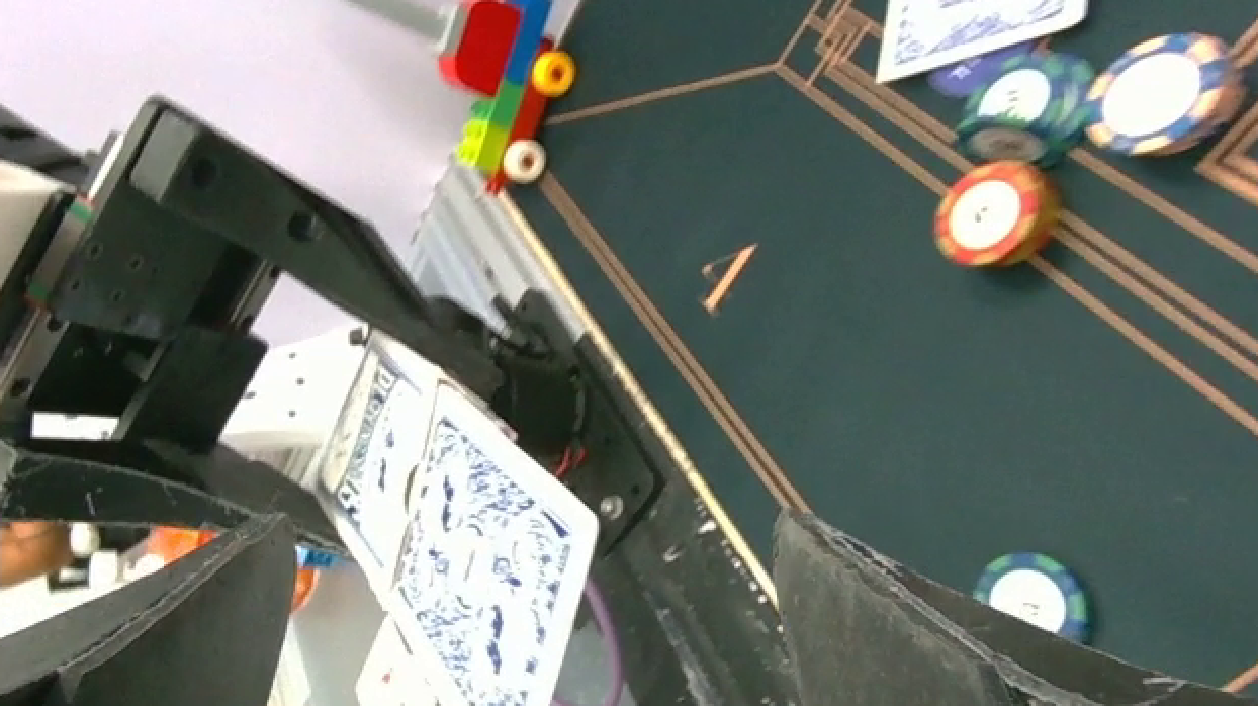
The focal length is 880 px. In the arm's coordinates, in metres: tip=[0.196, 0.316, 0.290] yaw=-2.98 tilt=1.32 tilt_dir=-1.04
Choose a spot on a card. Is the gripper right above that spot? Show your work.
Card: pixel (933, 35)
Going straight down, the gripper lands at: (1171, 640)
Offset right in the image ≈ -0.033 m
Offset up in the image ≈ 0.266 m
Image right, in the arm's axes = (cos(yaw), sin(yaw)) = (cos(-2.98), sin(-2.98)) = (-0.987, -0.161)
Image up, in the arm's axes = (-sin(yaw), cos(yaw)) = (0.161, -0.987)
Move = offset right · image right + offset up · image up = -0.033 · (-0.987, -0.161) + 0.266 · (0.161, -0.987) = (0.075, -0.257) m
Goal = tip + move = (0.196, 0.316) + (0.075, -0.257) = (0.271, 0.059) m
Length of the move = √(0.075² + (-0.257)²) = 0.268 m
Lined up (within 0.02 m)? 0.268 ≥ 0.02, so no
